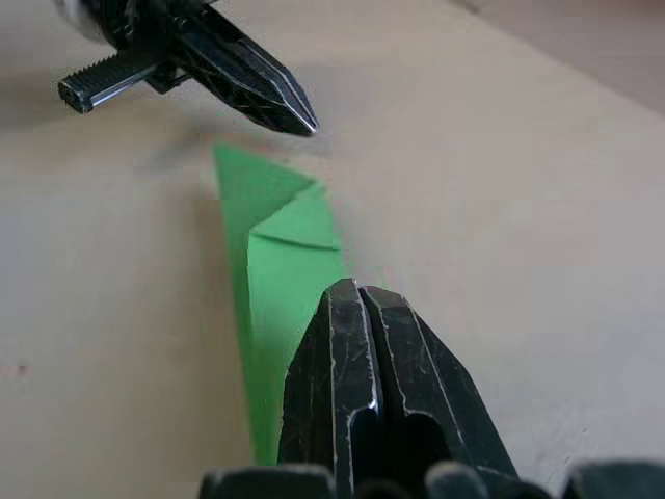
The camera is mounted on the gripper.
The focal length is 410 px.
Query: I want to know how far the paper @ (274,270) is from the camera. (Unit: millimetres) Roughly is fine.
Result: It's about 151 millimetres away.
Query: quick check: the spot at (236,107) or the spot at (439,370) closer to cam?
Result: The spot at (439,370) is closer to the camera.
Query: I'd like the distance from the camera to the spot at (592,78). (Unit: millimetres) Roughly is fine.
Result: That's 248 millimetres.
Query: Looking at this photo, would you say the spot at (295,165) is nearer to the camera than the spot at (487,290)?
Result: No.
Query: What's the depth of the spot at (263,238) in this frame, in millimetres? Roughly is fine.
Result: Maybe 159 millimetres.
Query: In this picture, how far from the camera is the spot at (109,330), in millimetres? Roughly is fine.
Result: It's about 148 millimetres away.
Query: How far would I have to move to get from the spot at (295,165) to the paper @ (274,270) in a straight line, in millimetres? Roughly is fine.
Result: Approximately 69 millimetres.
